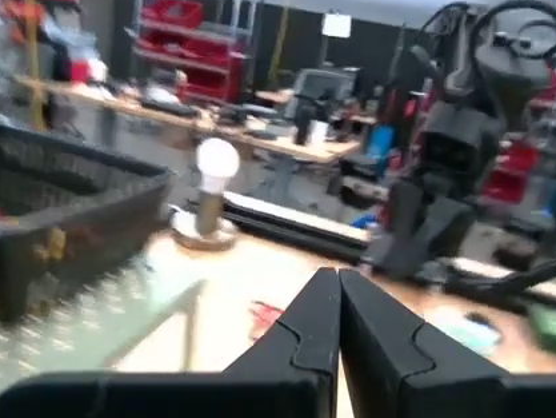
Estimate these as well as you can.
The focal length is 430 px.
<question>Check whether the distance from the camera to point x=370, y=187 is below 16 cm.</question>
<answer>no</answer>
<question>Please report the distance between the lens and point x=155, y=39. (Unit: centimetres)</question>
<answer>464.6</answer>
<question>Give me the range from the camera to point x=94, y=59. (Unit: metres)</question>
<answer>2.531</answer>
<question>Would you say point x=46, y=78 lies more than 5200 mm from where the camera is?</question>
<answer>no</answer>
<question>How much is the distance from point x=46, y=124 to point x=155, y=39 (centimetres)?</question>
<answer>238.8</answer>
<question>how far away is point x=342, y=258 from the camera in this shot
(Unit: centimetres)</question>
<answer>68.6</answer>
